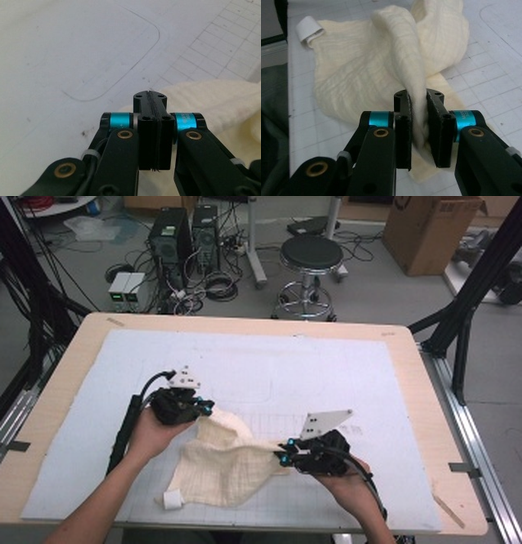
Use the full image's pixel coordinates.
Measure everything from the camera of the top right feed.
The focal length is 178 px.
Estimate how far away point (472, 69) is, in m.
0.204
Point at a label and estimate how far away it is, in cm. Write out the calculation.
Pixel: (308, 30)
Edges: (298, 38), (317, 22)
Apparent span = √((317 - 298)² + (38 - 22)²) = 25 px
Real span ≈ 3.4 cm
Distance from the camera = focal length × real span / apparent span = 178 × 3.4 / 25 = 24.2 cm
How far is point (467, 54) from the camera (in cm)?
21.8
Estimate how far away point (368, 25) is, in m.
0.246
